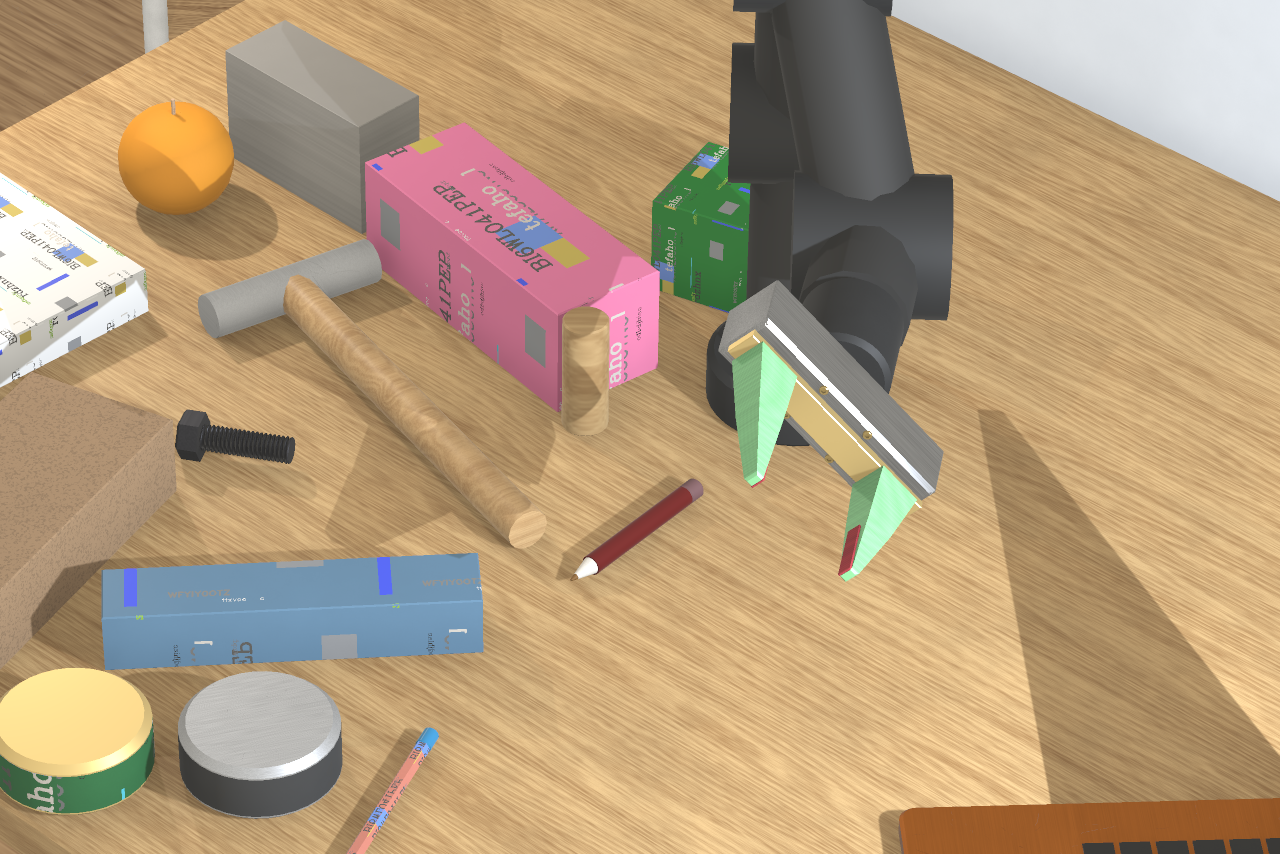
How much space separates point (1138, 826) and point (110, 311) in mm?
719

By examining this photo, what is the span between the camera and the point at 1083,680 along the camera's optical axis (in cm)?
254.3

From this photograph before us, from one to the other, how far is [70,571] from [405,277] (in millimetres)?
340

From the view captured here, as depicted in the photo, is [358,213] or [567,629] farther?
[358,213]

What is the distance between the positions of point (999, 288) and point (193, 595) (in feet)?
1.878

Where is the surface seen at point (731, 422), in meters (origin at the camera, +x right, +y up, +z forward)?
(0.053, 0.003, 2.709)

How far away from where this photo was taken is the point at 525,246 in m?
2.736

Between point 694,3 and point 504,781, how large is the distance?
77.2cm

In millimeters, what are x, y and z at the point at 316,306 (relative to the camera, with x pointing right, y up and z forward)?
(-190, 71, 2763)

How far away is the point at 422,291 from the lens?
2.805 meters

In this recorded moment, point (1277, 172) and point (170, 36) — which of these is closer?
point (1277, 172)

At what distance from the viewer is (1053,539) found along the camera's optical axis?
8.660 ft

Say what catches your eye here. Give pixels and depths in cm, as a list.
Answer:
- bolt (228, 440): 267.3 cm
- box (506, 258): 272.6 cm

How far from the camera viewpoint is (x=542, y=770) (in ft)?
8.131

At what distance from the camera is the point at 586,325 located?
8.757ft

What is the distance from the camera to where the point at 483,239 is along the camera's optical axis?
2.741 metres

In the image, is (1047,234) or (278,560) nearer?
(278,560)

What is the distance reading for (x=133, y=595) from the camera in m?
2.530
